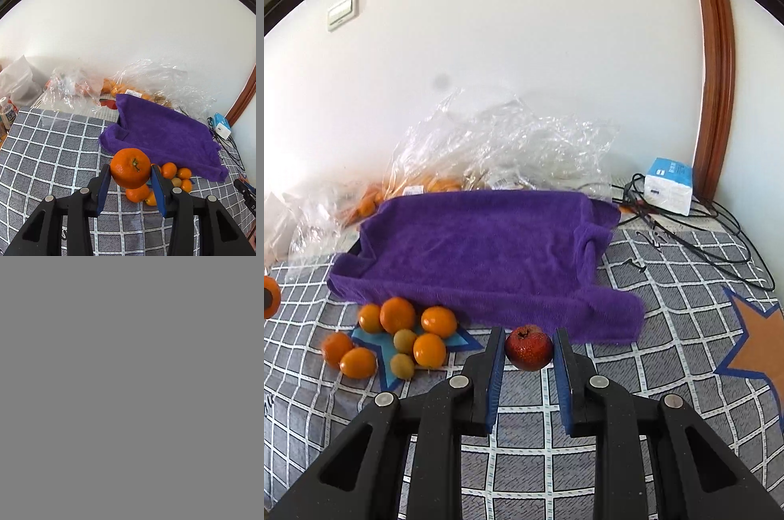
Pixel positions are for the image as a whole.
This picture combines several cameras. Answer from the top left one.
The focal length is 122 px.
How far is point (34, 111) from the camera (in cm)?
24.2
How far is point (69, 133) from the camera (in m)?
0.253
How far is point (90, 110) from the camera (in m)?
0.300
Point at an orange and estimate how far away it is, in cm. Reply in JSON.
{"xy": [130, 168], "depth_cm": 10.2}
